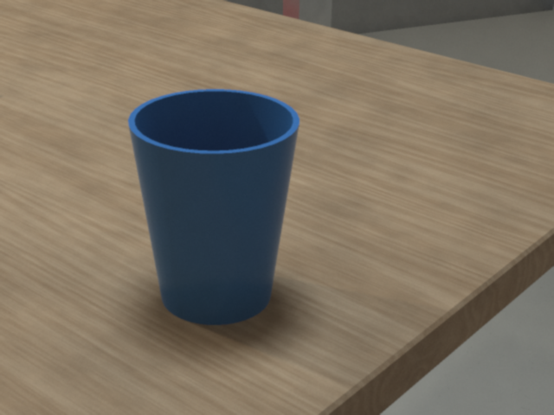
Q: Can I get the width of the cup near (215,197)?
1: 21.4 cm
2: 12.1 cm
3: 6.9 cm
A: 3: 6.9 cm
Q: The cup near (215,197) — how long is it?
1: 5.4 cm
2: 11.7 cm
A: 2: 11.7 cm
